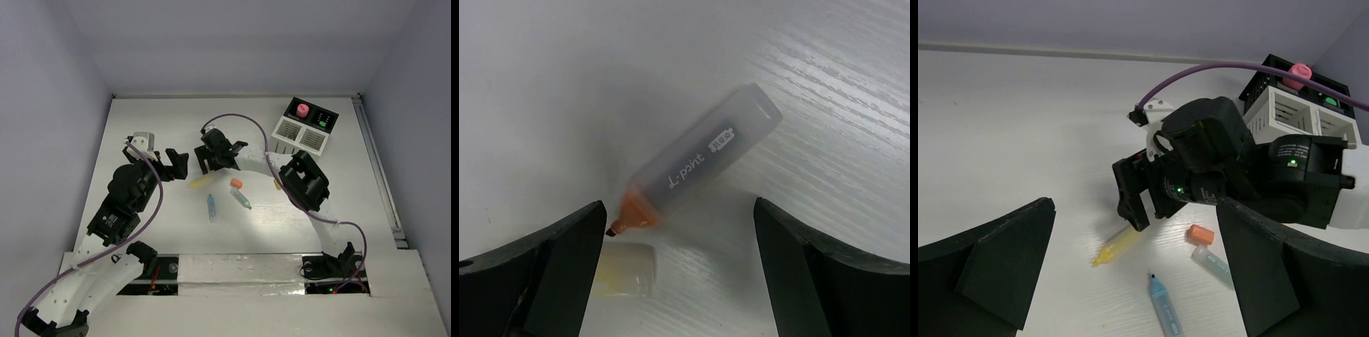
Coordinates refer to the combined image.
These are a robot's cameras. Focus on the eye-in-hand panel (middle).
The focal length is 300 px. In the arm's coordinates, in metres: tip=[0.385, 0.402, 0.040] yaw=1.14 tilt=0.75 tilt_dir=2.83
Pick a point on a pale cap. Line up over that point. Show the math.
Pale cap: at (625, 269)
Going straight down, the gripper lands at: (680, 204)
Gap right in the image ≈ -0.029 m
Gap up in the image ≈ -0.035 m
Image right, in the arm's axes = (cos(yaw), sin(yaw)) = (cos(1.14), sin(1.14)) = (0.418, 0.909)
Image up, in the arm's axes = (-sin(yaw), cos(yaw)) = (-0.909, 0.418)
Move = gap right · image right + gap up · image up = -0.029 · (0.418, 0.909) + (-0.035) · (-0.909, 0.418) = (0.020, -0.041) m
Target = tip + move = (0.385, 0.402) + (0.020, -0.041) = (0.405, 0.361) m
Length of the move = √(0.020² + (-0.041)²) = 0.046 m
Lined up to begin with (within 0.02 m)? 0.046 ≥ 0.02, so no
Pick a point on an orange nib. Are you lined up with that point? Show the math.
Orange nib: at (631, 212)
Going straight down, the gripper lands at: (680, 204)
Gap right in the image ≈ -0.023 m
Gap up in the image ≈ -0.003 m
Image right, in the arm's axes = (cos(yaw), sin(yaw)) = (cos(1.14), sin(1.14)) = (0.418, 0.909)
Image up, in the arm's axes = (-sin(yaw), cos(yaw)) = (-0.909, 0.418)
Move = gap right · image right + gap up · image up = -0.023 · (0.418, 0.909) + (-0.003) · (-0.909, 0.418) = (-0.007, -0.022) m
Target = tip + move = (0.385, 0.402) + (-0.007, -0.022) = (0.378, 0.380) m
Length of the move = √((-0.007)² + (-0.022)²) = 0.023 m
Lined up (within 0.02 m)? 0.023 ≥ 0.02, so no
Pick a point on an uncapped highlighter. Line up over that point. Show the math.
Uncapped highlighter: at (700, 154)
Going straight down, the gripper lands at: (680, 204)
Gap right in the image ≈ 0.010 m
Gap up in the image ≈ 0.026 m
Image right, in the arm's axes = (cos(yaw), sin(yaw)) = (cos(1.14), sin(1.14)) = (0.418, 0.909)
Image up, in the arm's axes = (-sin(yaw), cos(yaw)) = (-0.909, 0.418)
Move = gap right · image right + gap up · image up = 0.010 · (0.418, 0.909) + 0.026 · (-0.909, 0.418) = (-0.019, 0.020) m
Target = tip + move = (0.385, 0.402) + (-0.019, 0.020) = (0.366, 0.422) m
Length of the move = √((-0.019)² + 0.020²) = 0.028 m
Lined up to begin with (within 0.02 m)? 0.028 ≥ 0.02, so no
